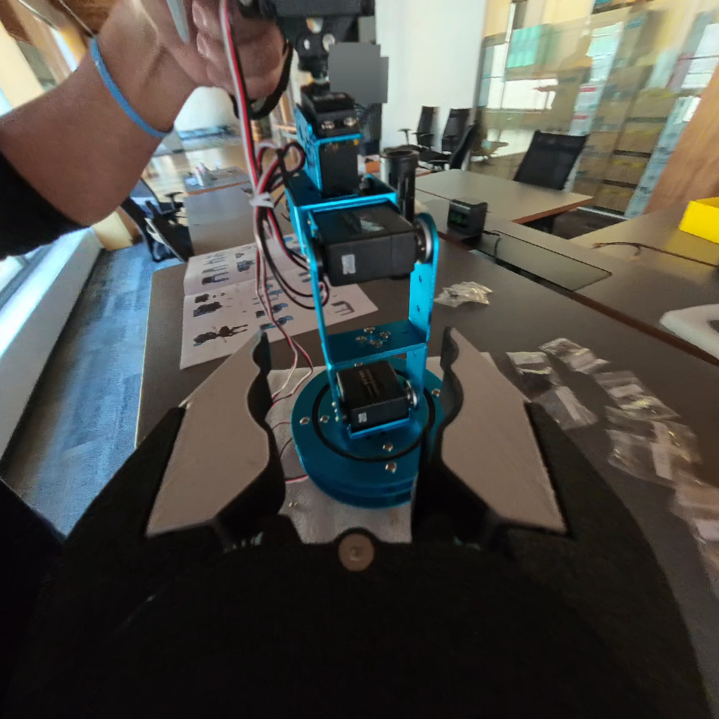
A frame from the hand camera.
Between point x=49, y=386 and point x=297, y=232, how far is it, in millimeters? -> Approximately 2803 mm.
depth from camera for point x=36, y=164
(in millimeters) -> Around 259 mm.
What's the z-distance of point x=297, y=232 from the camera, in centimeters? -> It's roughly 17.2 cm from the lens.
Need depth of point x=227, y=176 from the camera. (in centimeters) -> Approximately 375.0 cm.
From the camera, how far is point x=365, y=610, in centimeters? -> Looks like 4.5 cm.
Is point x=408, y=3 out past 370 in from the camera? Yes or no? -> No.
